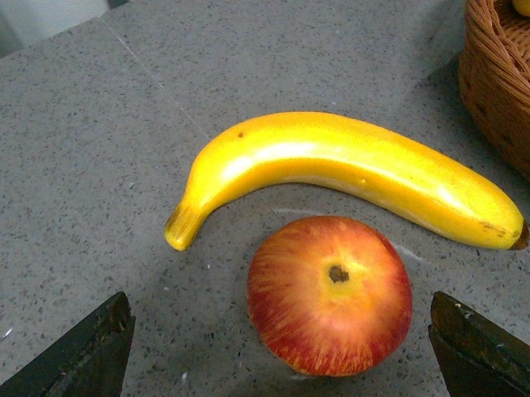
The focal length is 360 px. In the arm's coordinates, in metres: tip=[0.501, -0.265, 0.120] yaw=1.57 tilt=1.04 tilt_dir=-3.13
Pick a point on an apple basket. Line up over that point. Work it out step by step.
Apple basket: at (496, 56)
Going straight down, the gripper lands at: (264, 331)
Offset right in the image ≈ 0.124 m
Offset up in the image ≈ 0.139 m
Image right, in the arm's axes = (cos(yaw), sin(yaw)) = (cos(1.57), sin(1.57)) = (0.001, 1.000)
Image up, in the arm's axes = (-sin(yaw), cos(yaw)) = (-1.000, 0.001)
Move = offset right × image right + offset up × image up = 0.124 × (0.001, 1.000) + 0.139 × (-1.000, 0.001) = (-0.139, 0.124) m
New position = tip + move = (0.501, -0.265) + (-0.139, 0.124) = (0.362, -0.141) m
Distance to move = √((-0.139)² + 0.124²) = 0.186 m
Already lined up (within 0.02 m)? 0.186 ≥ 0.02, so no
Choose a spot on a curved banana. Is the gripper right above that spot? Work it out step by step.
Curved banana: at (359, 158)
Going straight down, the gripper lands at: (264, 331)
Offset right in the image ≈ 0.054 m
Offset up in the image ≈ 0.094 m
Image right, in the arm's axes = (cos(yaw), sin(yaw)) = (cos(1.57), sin(1.57)) = (0.001, 1.000)
Image up, in the arm's axes = (-sin(yaw), cos(yaw)) = (-1.000, 0.001)
Move = offset right × image right + offset up × image up = 0.054 × (0.001, 1.000) + 0.094 × (-1.000, 0.001) = (-0.094, 0.054) m
New position = tip + move = (0.501, -0.265) + (-0.094, 0.054) = (0.407, -0.211) m
Distance to move = √((-0.094)² + 0.054²) = 0.108 m
Lined up (within 0.02 m)? 0.108 ≥ 0.02, so no
